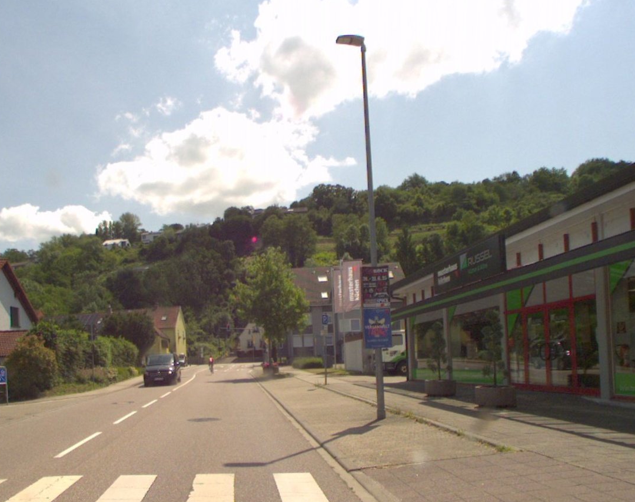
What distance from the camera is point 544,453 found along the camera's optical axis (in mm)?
7378

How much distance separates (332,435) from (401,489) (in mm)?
4116

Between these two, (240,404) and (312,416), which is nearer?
(312,416)

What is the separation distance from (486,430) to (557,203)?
6532 millimetres

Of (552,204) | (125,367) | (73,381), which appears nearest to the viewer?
(552,204)

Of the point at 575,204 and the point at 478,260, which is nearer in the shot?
the point at 575,204

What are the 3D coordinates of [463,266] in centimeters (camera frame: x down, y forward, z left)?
(48, 1521, -347)

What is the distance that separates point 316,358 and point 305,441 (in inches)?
1888

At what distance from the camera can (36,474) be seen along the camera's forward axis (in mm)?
6766

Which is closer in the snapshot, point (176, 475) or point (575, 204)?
point (176, 475)

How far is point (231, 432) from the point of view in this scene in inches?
423

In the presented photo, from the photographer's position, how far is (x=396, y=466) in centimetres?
733

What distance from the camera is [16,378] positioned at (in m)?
23.2

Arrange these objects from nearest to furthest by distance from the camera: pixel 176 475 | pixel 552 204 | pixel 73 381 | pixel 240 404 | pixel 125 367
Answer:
pixel 176 475 → pixel 552 204 → pixel 240 404 → pixel 73 381 → pixel 125 367

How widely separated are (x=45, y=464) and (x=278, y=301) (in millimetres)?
28807

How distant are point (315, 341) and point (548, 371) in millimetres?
39428

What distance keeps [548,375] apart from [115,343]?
3240 centimetres

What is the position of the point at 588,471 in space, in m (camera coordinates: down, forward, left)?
(2.34, 6.34, -2.83)

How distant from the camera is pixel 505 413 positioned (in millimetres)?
11948

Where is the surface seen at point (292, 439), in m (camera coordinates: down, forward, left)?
(3.36, 10.01, 0.47)

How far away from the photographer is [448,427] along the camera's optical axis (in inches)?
397

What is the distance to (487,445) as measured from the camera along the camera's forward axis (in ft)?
27.6

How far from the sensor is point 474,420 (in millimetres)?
10784
